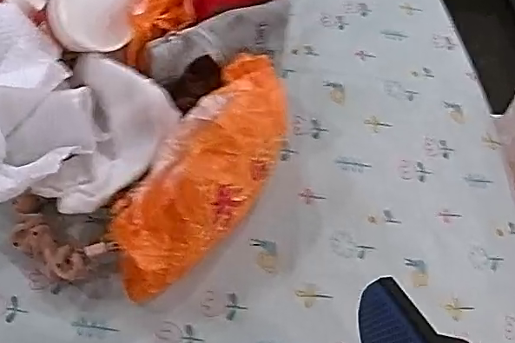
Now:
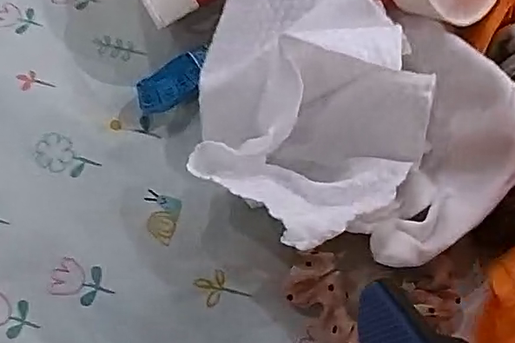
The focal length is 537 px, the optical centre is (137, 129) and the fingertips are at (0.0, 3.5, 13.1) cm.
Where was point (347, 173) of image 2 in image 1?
[38, 159]
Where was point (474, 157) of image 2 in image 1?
[132, 135]
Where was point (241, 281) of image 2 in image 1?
out of view
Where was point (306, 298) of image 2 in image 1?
[24, 243]
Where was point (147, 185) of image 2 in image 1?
out of view
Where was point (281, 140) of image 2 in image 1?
[2, 145]
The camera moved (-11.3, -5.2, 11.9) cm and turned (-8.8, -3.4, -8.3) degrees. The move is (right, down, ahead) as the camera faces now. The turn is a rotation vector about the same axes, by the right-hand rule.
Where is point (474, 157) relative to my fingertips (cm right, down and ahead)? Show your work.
In image 1: (132, 135)
Lens distortion: too large to triangulate
Depth by eye ≈ 18.0 cm
Right of the camera ≈ 13.2 cm
Down from the camera ≈ 1.1 cm
From the fingertips = (right, down, depth) − fingertips = (13.2, 1.1, 18.0) − (0.0, 3.5, 13.1) = (13.2, -2.4, 4.9) cm
Would the fingertips close on that exact spot? no
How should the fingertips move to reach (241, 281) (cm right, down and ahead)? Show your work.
In image 1: out of view, so can't triangulate
Depth by eye ≈ 19.5 cm
Right of the camera ≈ 4.0 cm
Down from the camera ≈ 5.8 cm
From the fingertips = (right, down, depth) − fingertips = (4.0, 5.8, 19.5) − (0.0, 3.5, 13.1) = (4.0, 2.3, 6.4) cm
Would the fingertips close on that exact spot? no
